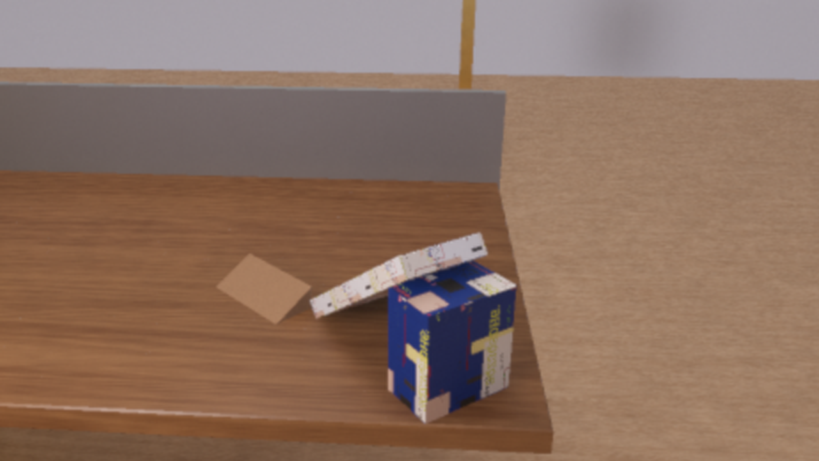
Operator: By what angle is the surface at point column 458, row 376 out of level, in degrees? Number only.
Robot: 90
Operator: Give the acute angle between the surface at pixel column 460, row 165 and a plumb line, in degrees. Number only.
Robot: 0
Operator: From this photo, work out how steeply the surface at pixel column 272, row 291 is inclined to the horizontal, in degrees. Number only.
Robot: 28
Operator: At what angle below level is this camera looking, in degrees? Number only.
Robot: 24
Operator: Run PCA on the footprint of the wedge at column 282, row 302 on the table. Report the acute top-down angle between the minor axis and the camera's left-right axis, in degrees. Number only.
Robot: 47
